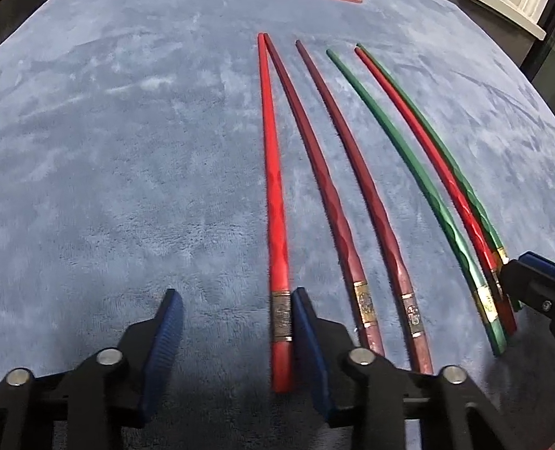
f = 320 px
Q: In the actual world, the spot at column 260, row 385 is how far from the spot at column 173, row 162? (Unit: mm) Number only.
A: 109
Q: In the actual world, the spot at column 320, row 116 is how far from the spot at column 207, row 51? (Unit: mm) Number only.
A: 96
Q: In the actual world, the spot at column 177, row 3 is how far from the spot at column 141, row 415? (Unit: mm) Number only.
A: 317
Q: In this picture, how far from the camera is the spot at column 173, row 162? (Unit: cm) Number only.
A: 14.8
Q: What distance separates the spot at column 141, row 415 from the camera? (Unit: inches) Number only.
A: 2.4
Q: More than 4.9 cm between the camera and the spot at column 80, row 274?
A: Yes.
